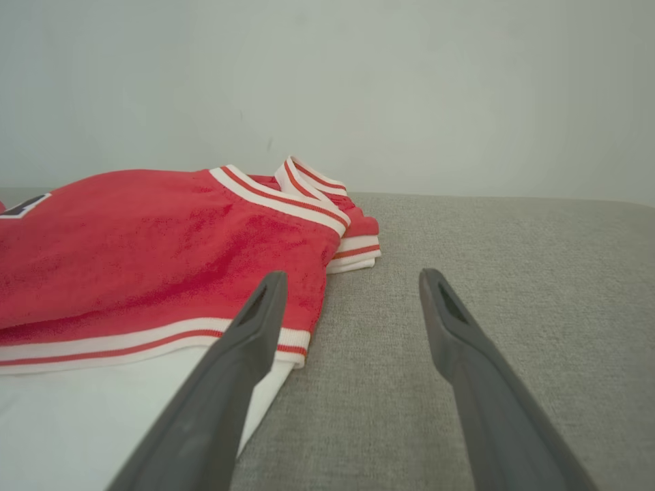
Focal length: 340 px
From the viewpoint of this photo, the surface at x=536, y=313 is 176mm away.
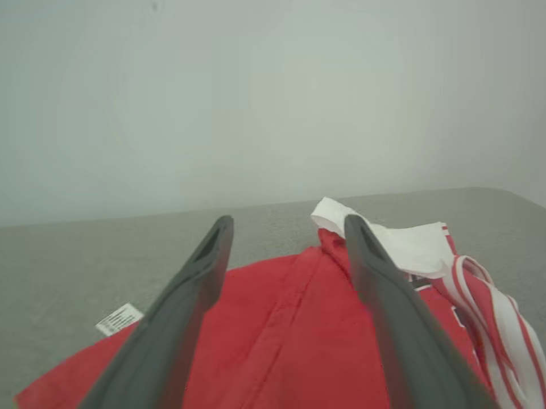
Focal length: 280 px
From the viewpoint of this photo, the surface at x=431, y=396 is 52mm away.
